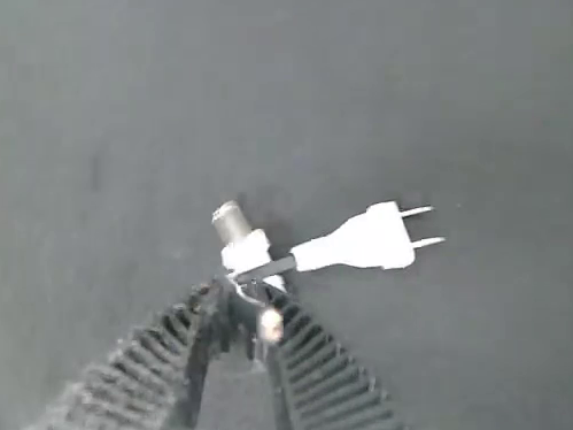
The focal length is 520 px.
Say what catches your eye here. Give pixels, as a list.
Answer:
- black cord (272, 267)

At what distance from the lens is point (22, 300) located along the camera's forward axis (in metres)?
0.21

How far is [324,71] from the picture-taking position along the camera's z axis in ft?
0.66

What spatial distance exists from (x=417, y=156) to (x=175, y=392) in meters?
0.14

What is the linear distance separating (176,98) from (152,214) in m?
0.05

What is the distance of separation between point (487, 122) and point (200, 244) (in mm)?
120

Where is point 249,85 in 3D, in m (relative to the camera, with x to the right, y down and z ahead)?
(-0.014, -0.050, 0.201)

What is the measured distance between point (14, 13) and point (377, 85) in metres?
0.14

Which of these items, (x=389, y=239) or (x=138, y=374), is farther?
(x=389, y=239)

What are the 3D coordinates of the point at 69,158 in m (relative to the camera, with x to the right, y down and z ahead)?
(-0.086, -0.022, 0.204)

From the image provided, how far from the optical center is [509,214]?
204mm

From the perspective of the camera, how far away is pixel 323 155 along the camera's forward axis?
0.20 metres

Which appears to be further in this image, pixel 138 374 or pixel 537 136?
pixel 537 136

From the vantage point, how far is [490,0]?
0.650 ft

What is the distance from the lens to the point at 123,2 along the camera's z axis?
200 mm

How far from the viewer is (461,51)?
0.20 meters

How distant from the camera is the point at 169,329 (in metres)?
0.11
